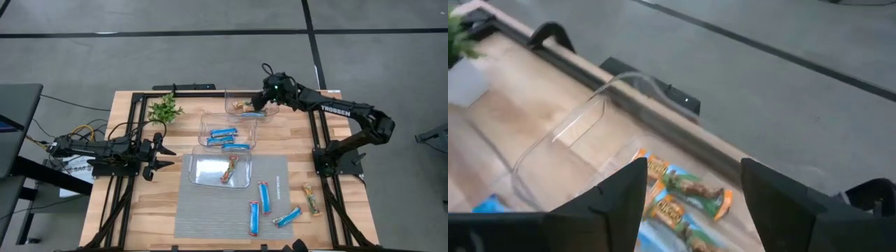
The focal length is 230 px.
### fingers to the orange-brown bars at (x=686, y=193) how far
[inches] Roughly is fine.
approximately 8 inches

